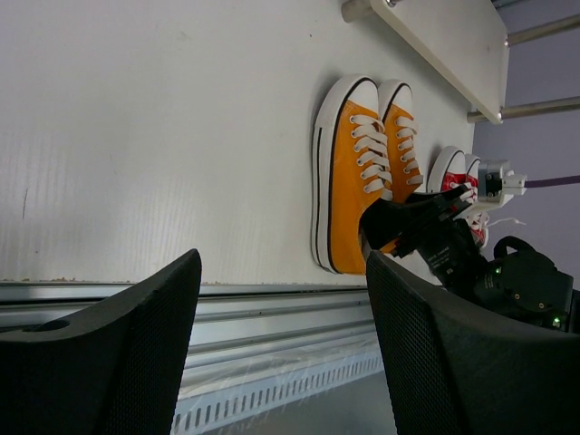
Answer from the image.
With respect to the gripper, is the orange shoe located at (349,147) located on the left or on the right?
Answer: Right
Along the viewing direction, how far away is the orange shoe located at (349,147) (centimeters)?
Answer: Around 42.1cm
